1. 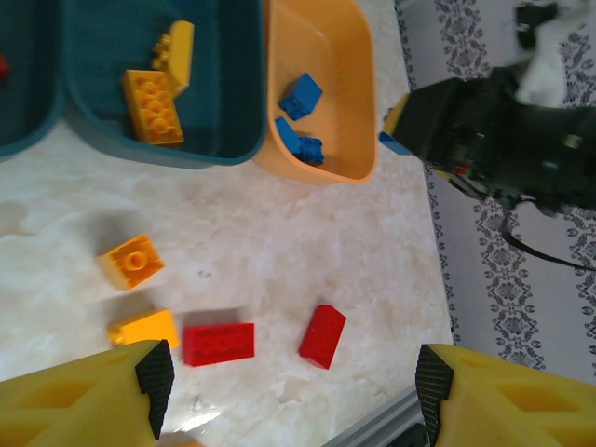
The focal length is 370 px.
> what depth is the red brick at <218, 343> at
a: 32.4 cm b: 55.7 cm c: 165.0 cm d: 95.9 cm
a: 32.4 cm
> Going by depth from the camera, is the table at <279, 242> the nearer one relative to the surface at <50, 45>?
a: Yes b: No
b: No
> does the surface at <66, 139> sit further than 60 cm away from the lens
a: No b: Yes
a: No
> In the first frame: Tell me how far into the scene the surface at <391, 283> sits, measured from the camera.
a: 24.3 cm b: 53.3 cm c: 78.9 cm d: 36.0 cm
b: 53.3 cm
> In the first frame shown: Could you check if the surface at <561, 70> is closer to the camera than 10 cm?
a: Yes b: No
b: No
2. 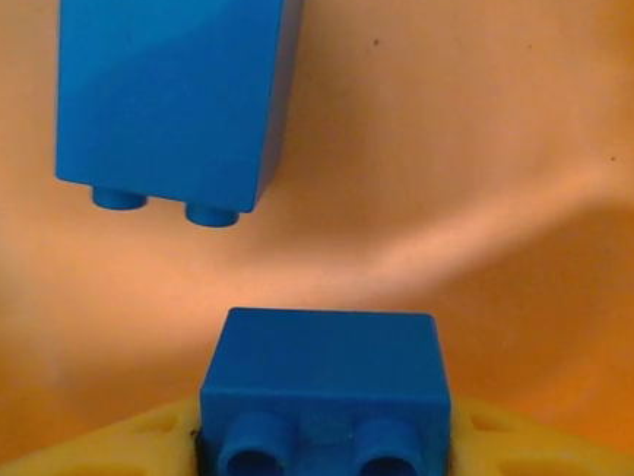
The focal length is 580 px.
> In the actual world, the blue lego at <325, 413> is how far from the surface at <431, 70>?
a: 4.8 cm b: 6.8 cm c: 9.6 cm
b: 6.8 cm
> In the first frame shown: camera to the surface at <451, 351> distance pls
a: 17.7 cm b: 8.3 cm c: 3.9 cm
b: 8.3 cm
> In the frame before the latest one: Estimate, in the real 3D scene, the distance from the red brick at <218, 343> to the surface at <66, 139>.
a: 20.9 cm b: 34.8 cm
a: 20.9 cm
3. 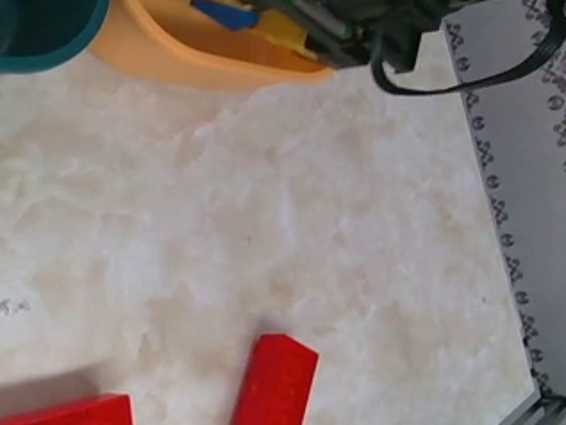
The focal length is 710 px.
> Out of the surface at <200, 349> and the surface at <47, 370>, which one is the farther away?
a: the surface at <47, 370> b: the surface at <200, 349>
b: the surface at <200, 349>
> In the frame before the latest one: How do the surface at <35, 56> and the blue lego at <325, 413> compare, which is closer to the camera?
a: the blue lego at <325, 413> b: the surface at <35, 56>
a: the blue lego at <325, 413>
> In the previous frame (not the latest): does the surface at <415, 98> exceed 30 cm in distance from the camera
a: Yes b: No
b: No
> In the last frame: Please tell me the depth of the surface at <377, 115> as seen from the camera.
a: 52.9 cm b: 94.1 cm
a: 52.9 cm
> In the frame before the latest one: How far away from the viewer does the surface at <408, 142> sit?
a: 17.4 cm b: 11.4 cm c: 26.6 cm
b: 11.4 cm
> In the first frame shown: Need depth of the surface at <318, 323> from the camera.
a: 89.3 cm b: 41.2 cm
b: 41.2 cm
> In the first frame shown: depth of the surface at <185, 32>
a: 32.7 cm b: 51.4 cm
a: 32.7 cm
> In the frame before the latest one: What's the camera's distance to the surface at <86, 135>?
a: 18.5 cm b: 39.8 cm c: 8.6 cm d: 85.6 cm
c: 8.6 cm
